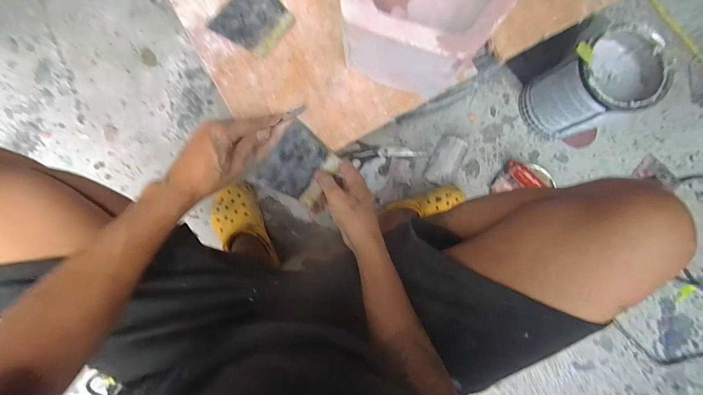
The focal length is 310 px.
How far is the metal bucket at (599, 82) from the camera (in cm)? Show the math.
Edges: (518, 109), (664, 53)
Physical span ~ 31.7 cm
Apparent span = sqrt((664 - 518)**2 + (109 - 53)**2) = 156 px
Distance = focal length * physical span / apparent span = 310 * 31.7 / 156 = 63.0 cm
